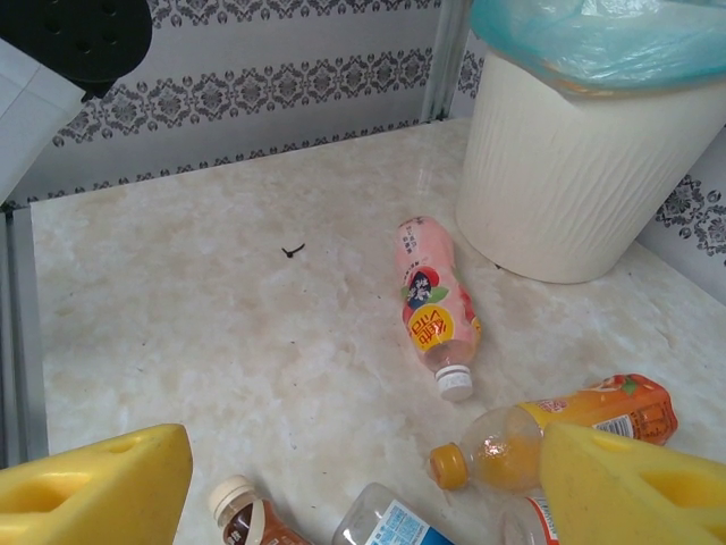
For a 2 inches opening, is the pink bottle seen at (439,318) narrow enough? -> No
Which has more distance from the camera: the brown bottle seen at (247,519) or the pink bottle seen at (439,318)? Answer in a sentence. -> Checking the pink bottle seen at (439,318) against the brown bottle seen at (247,519), the farther from the camera turns out to be the pink bottle.
